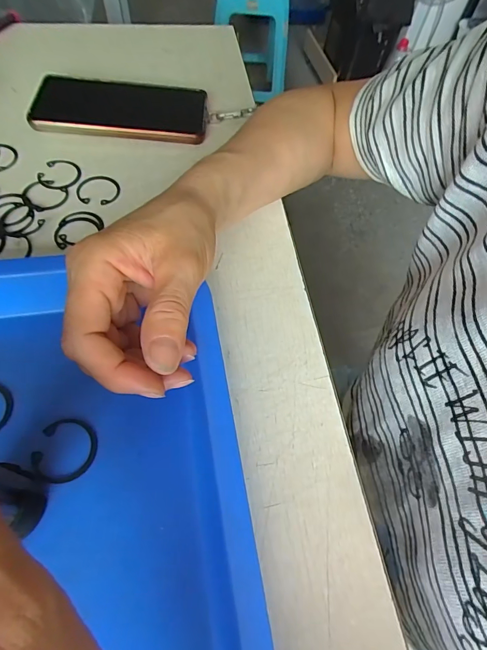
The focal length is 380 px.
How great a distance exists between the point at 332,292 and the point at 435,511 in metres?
1.063

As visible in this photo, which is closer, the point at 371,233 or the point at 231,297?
the point at 231,297

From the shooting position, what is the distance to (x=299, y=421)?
246mm

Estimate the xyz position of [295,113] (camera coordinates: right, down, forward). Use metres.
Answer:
(0.042, -0.170, 0.309)

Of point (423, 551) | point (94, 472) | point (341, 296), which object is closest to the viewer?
point (423, 551)

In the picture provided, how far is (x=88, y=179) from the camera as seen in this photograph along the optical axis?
0.335m

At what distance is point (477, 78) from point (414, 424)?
201mm

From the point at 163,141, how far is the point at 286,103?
12.2 centimetres

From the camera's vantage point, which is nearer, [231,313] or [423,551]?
[423,551]

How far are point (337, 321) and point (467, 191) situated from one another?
3.102 feet

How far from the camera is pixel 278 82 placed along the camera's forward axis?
1480 mm

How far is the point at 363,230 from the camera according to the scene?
1.327 meters

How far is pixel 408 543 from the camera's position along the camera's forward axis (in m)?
0.217

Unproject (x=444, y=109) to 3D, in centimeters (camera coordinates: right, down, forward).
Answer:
(12.6, -13.6, 24.2)

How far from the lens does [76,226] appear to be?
30.9 cm

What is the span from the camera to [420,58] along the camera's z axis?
0.267 meters

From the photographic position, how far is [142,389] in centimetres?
17.5

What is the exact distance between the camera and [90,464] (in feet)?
0.728

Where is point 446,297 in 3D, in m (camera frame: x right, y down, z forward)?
(0.115, -0.015, 0.217)

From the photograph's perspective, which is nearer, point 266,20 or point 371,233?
point 371,233

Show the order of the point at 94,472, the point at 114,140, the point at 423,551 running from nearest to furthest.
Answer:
the point at 423,551, the point at 94,472, the point at 114,140

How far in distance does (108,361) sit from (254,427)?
0.357 feet

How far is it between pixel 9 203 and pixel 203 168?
18.7 centimetres
